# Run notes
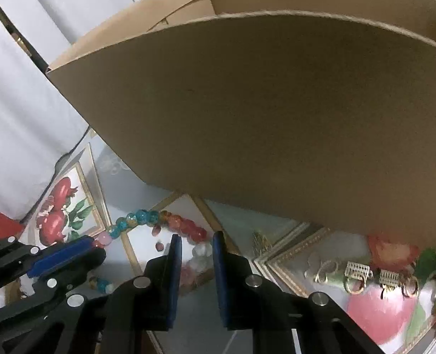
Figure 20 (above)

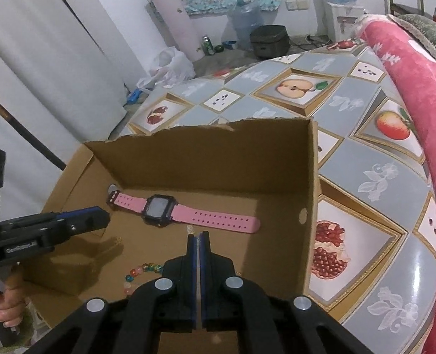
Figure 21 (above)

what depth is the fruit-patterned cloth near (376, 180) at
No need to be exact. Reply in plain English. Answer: I'd say 206 mm.
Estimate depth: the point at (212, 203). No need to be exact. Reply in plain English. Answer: Maybe 275 mm.
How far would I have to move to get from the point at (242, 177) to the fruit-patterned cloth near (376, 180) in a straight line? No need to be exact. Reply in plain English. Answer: Around 162 mm.
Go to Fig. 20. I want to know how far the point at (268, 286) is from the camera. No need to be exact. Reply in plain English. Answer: Maybe 76 mm.
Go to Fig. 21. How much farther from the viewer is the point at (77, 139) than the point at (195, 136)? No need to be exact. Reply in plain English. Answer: By about 1026 mm.
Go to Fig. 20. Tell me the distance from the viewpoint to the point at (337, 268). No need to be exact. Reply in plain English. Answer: 102 mm from the camera.
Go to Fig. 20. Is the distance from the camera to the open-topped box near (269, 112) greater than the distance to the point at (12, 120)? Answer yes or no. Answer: No
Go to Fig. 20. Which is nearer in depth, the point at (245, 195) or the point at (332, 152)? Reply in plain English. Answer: The point at (332, 152), I think.
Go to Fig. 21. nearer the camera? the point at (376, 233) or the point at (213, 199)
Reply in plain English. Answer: The point at (376, 233) is closest.
